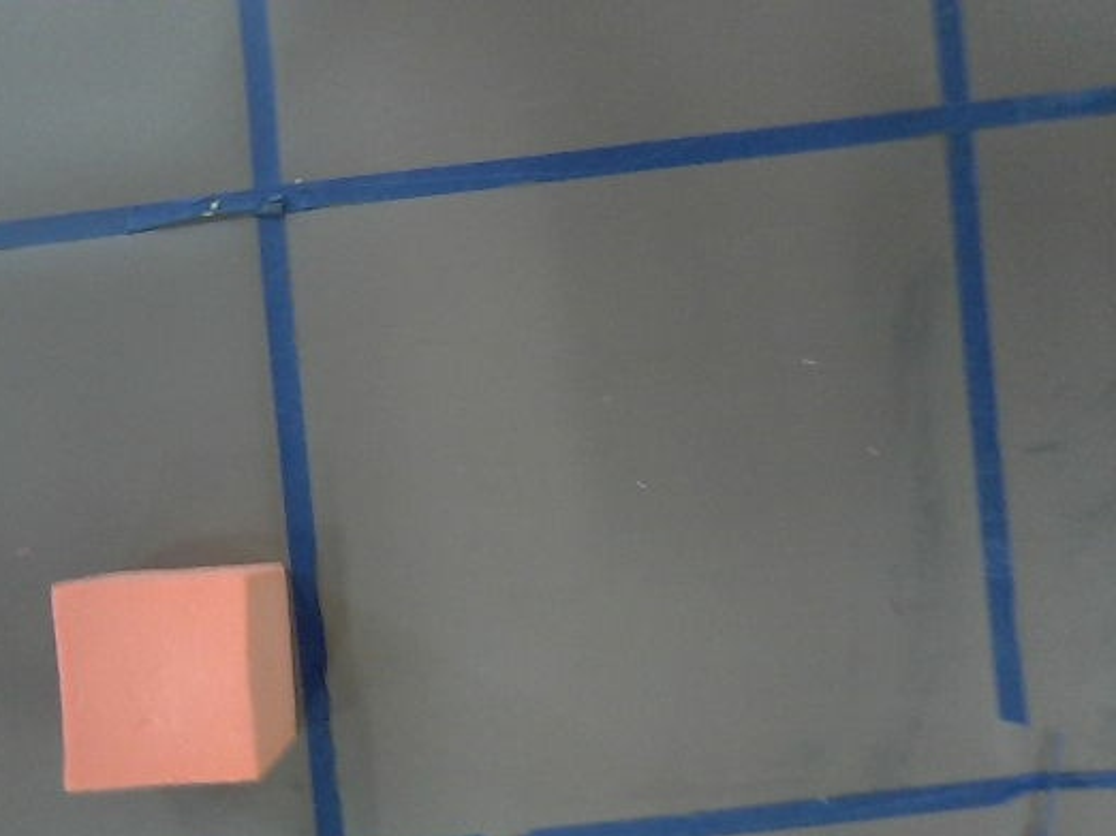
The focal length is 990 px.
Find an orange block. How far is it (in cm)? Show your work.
Position in the image: (172, 657)
Edges: (169, 571), (181, 783)
Apparent size = sqrt((181 - 169)**2 + (783 - 571)**2) = 212 px
Real size ~ 6.2 cm
Depth = focal length * real size / apparent size = 990 * 6.2 / 212 = 29.0 cm
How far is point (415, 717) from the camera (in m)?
0.349
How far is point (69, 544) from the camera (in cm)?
35.0
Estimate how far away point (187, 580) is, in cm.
28.8
